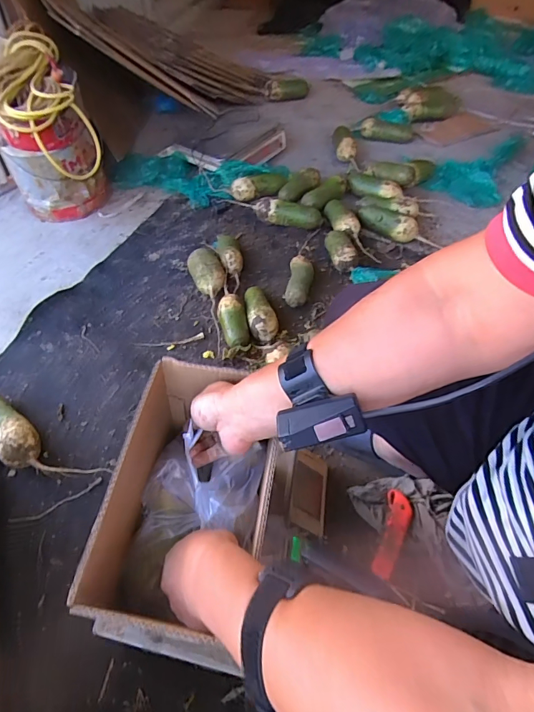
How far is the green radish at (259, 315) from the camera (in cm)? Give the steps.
Edges: (251, 286), (270, 343)
Real size ≈ 14.6 cm
Apparent size = √((270 − 251)² + (343 − 286)²) = 60 px
Focal length ≈ 400 px
Depth = focal length × real size ÷ apparent size = 400 × 14.6 ÷ 60 = 97.3 cm
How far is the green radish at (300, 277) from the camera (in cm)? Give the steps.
Edges: (304, 256), (294, 307)
Real size ≈ 13.5 cm
Apparent size = √((304 − 294)² + (307 − 256)²) = 52 px
Depth = focal length × real size ÷ apparent size = 400 × 13.5 ÷ 52 = 103.8 cm
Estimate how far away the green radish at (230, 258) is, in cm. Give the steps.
Edges: (218, 235), (240, 275)
Real size ≈ 12.2 cm
Apparent size = √((240 − 218)² + (275 − 235)²) = 46 px
Depth = focal length × real size ÷ apparent size = 400 × 12.2 ÷ 46 = 106.1 cm
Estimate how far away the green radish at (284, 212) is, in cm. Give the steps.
Edges: (253, 205), (323, 221)
Real size ≈ 21.1 cm
Apparent size = √((323 − 253)² + (221 − 205)²) = 72 px
Depth = focal length × real size ÷ apparent size = 400 × 21.1 ÷ 72 = 117.2 cm
